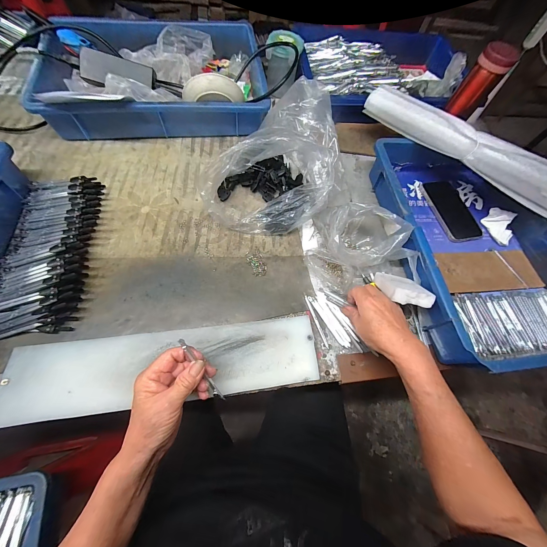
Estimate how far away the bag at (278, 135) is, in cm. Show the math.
Opposite edges: (208, 211), (329, 95)
Real span across the line of sight ~ 30.1 cm
Apparent span = sqrt((329 - 208)**2 + (211 - 95)**2) = 168 px
Focal length ~ 240 px
Depth = focal length * real span / apparent span = 240 * 30.1 / 168 = 43.0 cm
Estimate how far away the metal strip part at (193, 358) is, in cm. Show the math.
Opposite edges: (180, 338), (220, 398)
Real span across the line of sight ~ 8.4 cm
Apparent span = sqrt((220 - 180)**2 + (398 - 338)**2) = 72 px
Depth = focal length * real span / apparent span = 240 * 8.4 / 72 = 28.0 cm
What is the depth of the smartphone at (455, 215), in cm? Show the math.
Opposite edges: (432, 182), (468, 240)
Real span across the line of sight ~ 14.2 cm
Apparent span = sqrt((468 - 432)**2 + (240 - 182)**2) = 68 px
Depth = focal length * real span / apparent span = 240 * 14.2 / 68 = 50.1 cm
